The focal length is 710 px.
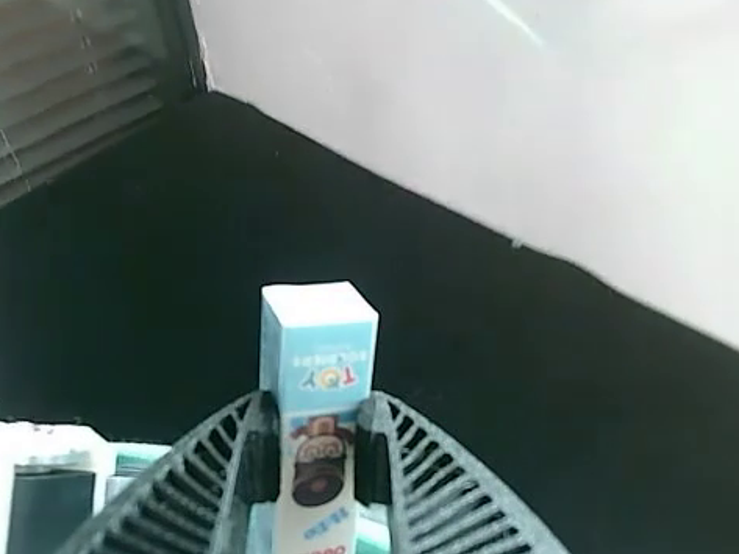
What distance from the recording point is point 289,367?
0.129m

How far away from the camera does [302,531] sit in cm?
14.2

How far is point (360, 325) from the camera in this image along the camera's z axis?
13.0 cm

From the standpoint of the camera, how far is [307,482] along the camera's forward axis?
13.9 centimetres

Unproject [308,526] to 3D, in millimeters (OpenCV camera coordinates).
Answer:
(-12, 51, 142)

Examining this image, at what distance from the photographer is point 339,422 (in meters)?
0.137

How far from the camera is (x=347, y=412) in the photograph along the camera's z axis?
136 millimetres

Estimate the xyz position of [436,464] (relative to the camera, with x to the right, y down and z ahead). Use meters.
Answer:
(0.011, 0.030, 0.114)

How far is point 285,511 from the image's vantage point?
13.9 centimetres

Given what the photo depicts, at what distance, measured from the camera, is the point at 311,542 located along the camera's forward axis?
5.66 inches

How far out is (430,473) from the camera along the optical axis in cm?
11.2
